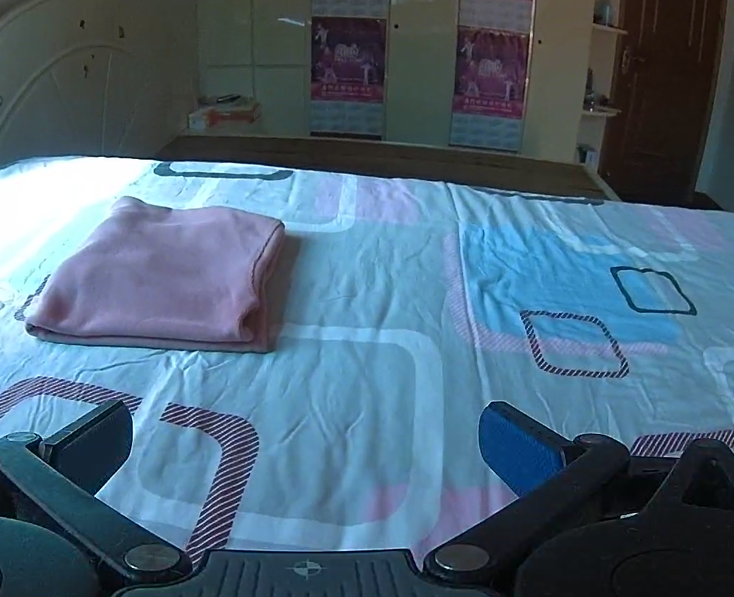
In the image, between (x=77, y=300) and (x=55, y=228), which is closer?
(x=77, y=300)

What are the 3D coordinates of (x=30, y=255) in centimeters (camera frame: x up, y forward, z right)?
(5.6, 60.9, -45.3)

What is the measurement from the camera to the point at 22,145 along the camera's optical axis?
1.19m

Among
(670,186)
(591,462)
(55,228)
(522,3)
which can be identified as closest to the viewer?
(591,462)

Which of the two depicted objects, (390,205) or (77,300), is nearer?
(77,300)

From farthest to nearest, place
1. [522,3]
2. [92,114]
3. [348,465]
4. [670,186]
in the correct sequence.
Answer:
[670,186] → [522,3] → [92,114] → [348,465]

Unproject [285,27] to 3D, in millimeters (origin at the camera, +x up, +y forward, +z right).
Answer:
(1419, 2481, -400)

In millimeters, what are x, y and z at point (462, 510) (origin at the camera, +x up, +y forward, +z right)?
(-152, 355, 71)

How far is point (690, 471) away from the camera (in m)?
0.07

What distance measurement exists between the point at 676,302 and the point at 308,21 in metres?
2.45

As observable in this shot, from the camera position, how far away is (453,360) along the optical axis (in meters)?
0.50

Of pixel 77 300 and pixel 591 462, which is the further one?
pixel 77 300

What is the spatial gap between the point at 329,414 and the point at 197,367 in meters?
0.14

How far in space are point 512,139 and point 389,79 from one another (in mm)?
751

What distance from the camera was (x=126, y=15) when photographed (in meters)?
1.65

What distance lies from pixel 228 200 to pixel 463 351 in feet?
1.52

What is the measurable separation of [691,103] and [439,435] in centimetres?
369.0

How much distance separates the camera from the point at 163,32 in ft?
6.66

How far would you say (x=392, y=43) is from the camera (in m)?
2.52

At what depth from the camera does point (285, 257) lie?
654mm

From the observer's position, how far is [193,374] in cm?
45.9

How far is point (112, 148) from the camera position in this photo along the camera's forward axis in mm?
1723

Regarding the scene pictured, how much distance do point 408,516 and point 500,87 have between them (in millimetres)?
2685
